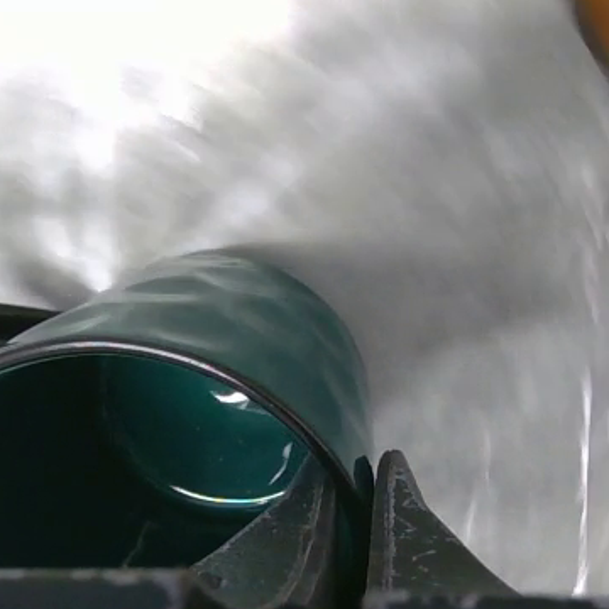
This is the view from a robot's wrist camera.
how far r the fingers from the dark green mug
In m, please.
0.071

